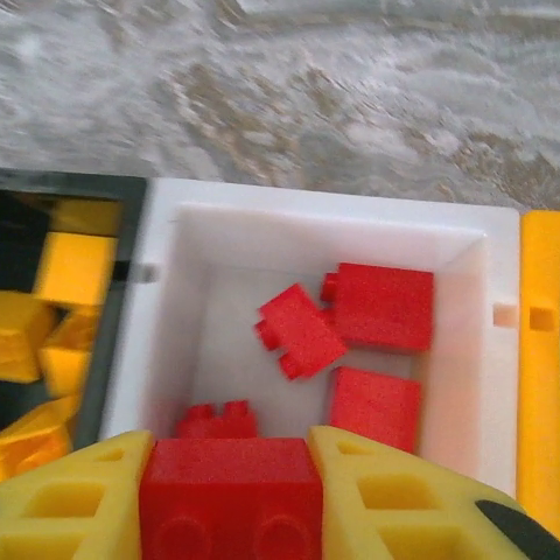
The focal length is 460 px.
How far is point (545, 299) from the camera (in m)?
0.133
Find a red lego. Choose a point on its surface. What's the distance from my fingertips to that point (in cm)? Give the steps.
Where the fingertips would meet: at (229, 453), depth ≈ 9.3 cm
Red lego: at (218, 498), depth ≈ 6.8 cm
Forward = object depth − fingertip depth = 6.8 − 9.3 = -2.5 cm
Right of the fingertips ≈ -0.2 cm
Down from the fingertips ≈ -0.2 cm
Distance = √(forward² + right² + down²) = √((-2.5)² + (-0.2)² + (-0.2)²) = 2.5 cm
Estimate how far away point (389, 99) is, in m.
0.240
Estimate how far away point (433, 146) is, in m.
0.231
